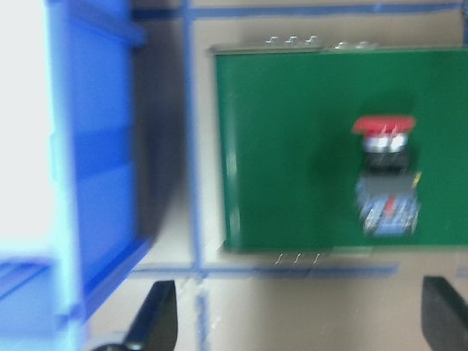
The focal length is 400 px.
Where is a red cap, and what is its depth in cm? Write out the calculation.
Pixel: (367, 125)
Edges: (353, 125), (414, 125)
Size in pixels = 414 - 353 = 61 px
True size ~ 4.3 cm
Distance from the camera = focal length * true size / size in pixels = 400 * 4.3 / 61 = 28.2 cm
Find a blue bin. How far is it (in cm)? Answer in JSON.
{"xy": [62, 241], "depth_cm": 23.7}
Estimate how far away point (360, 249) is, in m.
0.30
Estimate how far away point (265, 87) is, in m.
0.29
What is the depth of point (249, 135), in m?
0.29
